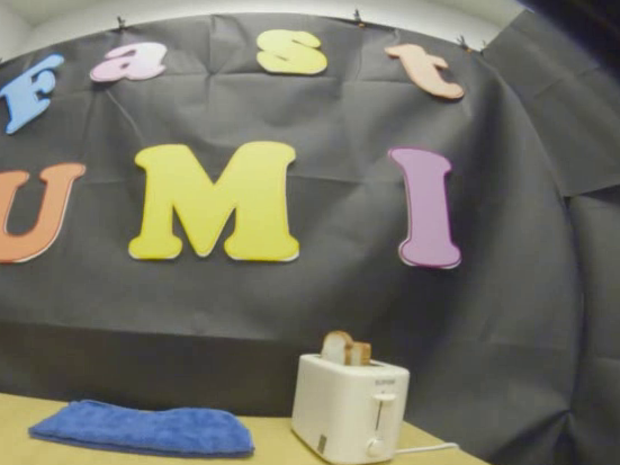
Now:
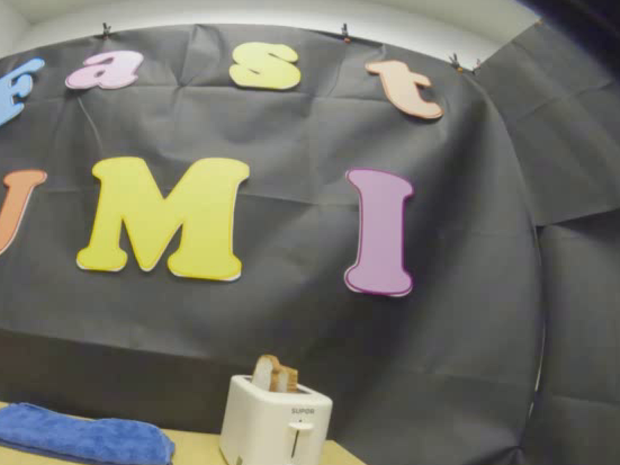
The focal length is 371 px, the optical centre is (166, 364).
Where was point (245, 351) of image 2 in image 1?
[309, 331]
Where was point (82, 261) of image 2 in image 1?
[135, 251]
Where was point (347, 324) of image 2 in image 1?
[403, 299]
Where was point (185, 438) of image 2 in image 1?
[255, 423]
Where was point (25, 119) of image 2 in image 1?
[53, 115]
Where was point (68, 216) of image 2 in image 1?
[113, 207]
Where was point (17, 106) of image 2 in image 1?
[42, 102]
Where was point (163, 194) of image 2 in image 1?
[212, 179]
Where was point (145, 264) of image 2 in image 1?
[201, 249]
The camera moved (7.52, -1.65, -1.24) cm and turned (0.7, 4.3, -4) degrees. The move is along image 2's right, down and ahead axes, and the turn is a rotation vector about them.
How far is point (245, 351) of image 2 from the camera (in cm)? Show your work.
In image 1: (309, 331)
Lens distortion: too large to triangulate
Depth by eye ≈ 69.2 cm
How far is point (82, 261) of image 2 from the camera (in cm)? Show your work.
In image 1: (135, 251)
Lens distortion: too large to triangulate
Depth by eye ≈ 75.0 cm
